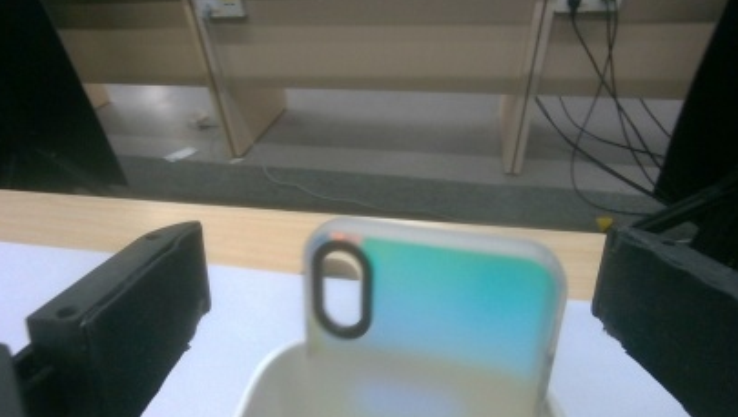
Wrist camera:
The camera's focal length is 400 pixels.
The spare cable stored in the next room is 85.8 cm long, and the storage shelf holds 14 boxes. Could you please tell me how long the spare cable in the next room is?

The spare cable is 85.8 cm long.

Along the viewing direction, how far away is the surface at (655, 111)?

I'd estimate 5.6 feet.

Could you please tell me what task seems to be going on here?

Handling a phone case at a container

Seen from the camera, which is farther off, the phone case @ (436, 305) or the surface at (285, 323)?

The surface at (285, 323) is farther.

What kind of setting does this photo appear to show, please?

An indoor, office-like room with desks

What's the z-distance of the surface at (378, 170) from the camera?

I'd estimate 5.4 feet.

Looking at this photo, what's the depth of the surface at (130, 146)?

It's about 6.3 feet away.

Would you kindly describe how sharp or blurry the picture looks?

Somewhat soft and blurry

